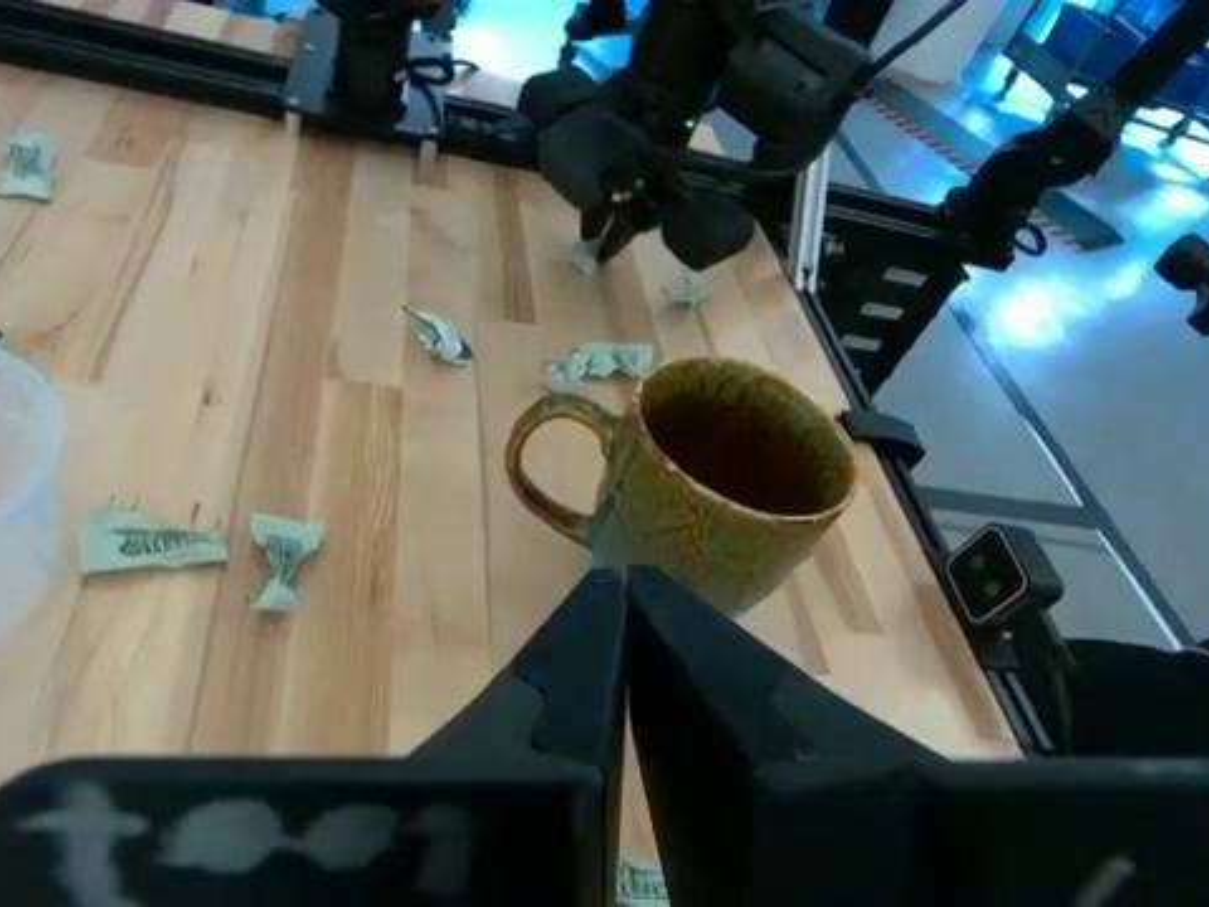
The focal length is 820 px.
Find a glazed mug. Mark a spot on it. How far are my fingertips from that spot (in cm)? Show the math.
Where the fingertips would meet: at (633, 605), depth ≈ 11.0 cm
Glazed mug: at (739, 512), depth ≈ 31.5 cm
Ahead = object depth - fingertip depth = 31.5 - 11.0 = 20.5 cm
Right of the fingertips ≈ 6.0 cm
Down from the fingertips ≈ 0.0 cm
Distance = √(ahead² + right² + down²) = √(20.5² + 6.0² + 0.0²) = 21.4 cm
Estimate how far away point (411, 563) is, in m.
0.391
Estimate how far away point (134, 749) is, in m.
0.301
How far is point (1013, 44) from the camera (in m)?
3.946
